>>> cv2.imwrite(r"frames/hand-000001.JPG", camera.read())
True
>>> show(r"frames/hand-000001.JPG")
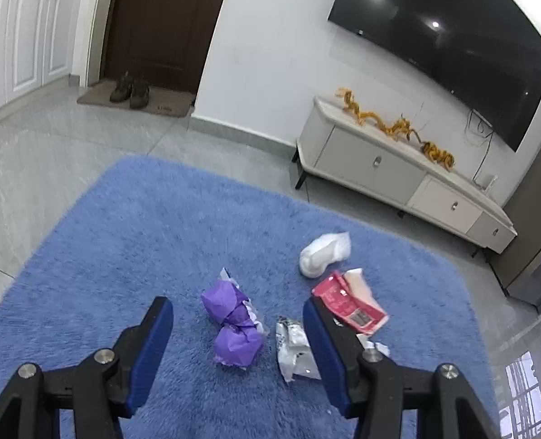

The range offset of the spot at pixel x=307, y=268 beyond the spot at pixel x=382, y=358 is 19.1cm.
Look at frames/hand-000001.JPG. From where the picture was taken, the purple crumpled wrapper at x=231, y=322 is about 19.0cm away.
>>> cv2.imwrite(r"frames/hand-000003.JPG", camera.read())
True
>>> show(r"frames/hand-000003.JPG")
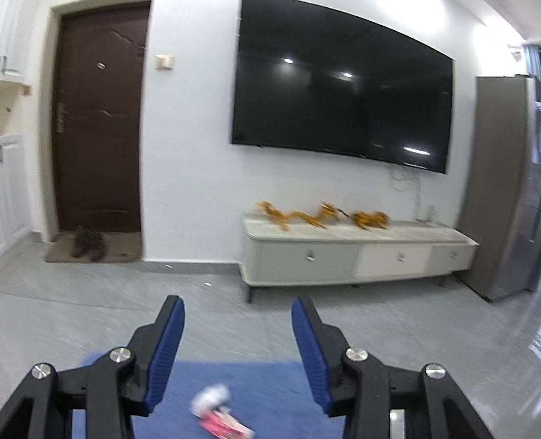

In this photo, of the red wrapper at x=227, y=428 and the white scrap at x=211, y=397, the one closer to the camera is the red wrapper.
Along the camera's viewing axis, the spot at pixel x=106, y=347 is 96.0cm out.
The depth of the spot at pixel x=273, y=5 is 116.1cm.
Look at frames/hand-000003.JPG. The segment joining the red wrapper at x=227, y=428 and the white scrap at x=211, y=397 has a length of 7.7cm.
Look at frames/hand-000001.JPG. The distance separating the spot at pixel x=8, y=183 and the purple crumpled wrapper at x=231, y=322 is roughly 113.8cm.
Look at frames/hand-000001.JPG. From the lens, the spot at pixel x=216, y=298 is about 19.6cm away.
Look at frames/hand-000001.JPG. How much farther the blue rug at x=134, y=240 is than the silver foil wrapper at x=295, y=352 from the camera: 4.7cm.
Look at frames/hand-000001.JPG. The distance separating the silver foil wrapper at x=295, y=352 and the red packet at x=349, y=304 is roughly 8.2cm.
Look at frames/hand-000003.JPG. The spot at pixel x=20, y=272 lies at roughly 126.1cm from the camera.
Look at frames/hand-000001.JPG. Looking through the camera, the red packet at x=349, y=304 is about 24.9cm away.
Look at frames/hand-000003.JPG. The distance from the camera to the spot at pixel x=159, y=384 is 7.4cm.
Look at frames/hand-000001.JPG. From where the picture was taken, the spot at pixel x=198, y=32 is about 159.2cm away.
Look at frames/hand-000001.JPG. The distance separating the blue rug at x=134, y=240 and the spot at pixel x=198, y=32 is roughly 194.2cm.
